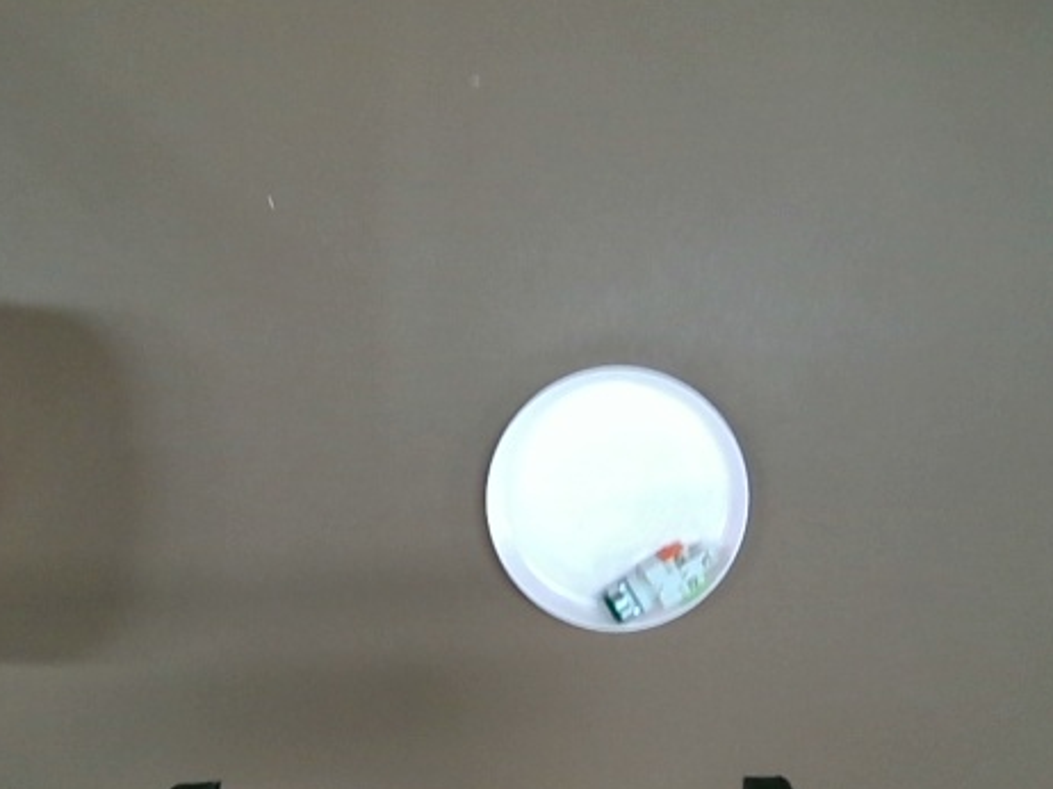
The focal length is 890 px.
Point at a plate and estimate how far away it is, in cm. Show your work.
Pixel: (618, 466)
Edges: (617, 365), (617, 630)
Size in the image = 630 - 365 = 265 px
True size ≈ 18.5 cm
Distance from the camera = focal length * true size / size in the image = 890 * 18.5 / 265 = 62.1 cm
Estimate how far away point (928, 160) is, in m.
0.62
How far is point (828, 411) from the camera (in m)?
0.63
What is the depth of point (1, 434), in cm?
62.8
